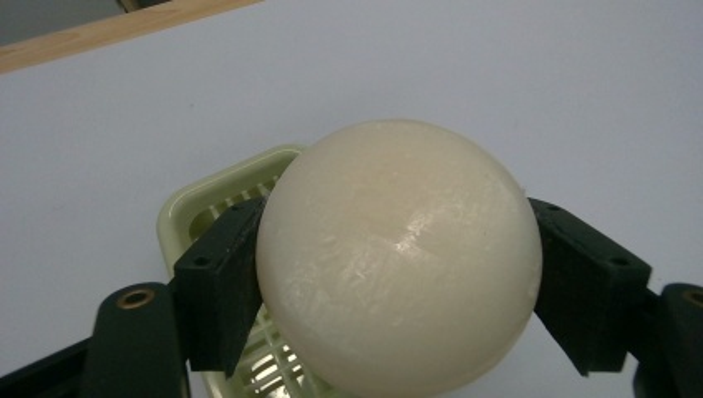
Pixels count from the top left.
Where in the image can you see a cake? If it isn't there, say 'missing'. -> missing
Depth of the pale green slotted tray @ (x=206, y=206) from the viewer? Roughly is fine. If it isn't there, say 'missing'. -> Roughly 18 cm from the viewpoint.
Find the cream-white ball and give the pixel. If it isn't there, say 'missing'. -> (x=398, y=256)
